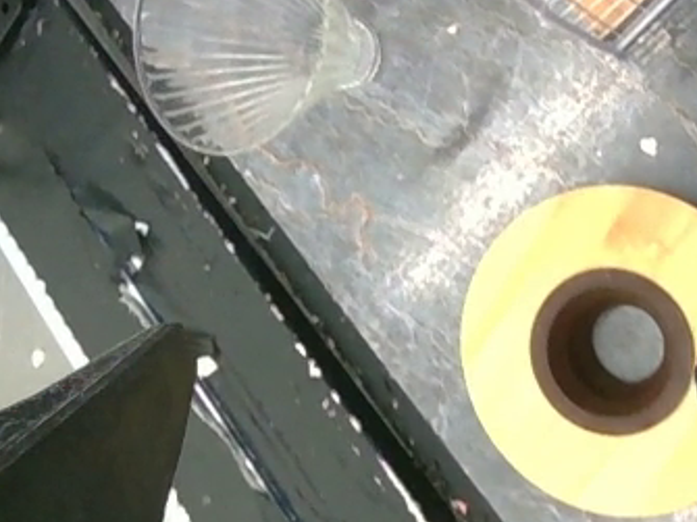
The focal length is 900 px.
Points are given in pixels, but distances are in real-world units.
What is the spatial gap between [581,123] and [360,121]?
4.07 inches

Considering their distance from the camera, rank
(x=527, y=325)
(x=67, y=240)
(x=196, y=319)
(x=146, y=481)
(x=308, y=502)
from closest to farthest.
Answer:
(x=146, y=481) → (x=527, y=325) → (x=308, y=502) → (x=196, y=319) → (x=67, y=240)

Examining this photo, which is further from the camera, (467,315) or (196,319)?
(196,319)

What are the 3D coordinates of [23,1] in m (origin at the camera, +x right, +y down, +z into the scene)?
(-0.175, -0.143, 0.509)

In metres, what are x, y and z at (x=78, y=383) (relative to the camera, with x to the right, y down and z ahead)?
(-0.035, 0.016, 0.122)

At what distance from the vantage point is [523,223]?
1.092 ft

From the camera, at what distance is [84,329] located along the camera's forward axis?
50.0 cm

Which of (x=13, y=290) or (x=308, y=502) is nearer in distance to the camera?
(x=308, y=502)

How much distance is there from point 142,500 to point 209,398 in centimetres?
32.7

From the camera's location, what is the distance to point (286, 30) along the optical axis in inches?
15.33

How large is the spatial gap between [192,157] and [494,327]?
0.197m

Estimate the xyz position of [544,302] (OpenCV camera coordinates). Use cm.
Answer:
(7.4, 1.6, 32.9)

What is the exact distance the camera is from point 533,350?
333 mm

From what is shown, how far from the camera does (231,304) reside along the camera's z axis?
44.7cm

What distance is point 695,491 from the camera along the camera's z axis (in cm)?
30.1

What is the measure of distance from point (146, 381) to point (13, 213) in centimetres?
42.6

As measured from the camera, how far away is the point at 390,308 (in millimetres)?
398

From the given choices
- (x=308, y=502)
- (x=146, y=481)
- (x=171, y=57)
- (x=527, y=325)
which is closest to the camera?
(x=146, y=481)

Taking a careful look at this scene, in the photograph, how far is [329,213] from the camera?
0.413 metres

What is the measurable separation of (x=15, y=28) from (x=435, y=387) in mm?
315

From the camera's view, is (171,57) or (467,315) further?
(171,57)

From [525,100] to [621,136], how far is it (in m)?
0.043

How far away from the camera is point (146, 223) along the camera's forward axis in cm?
47.5
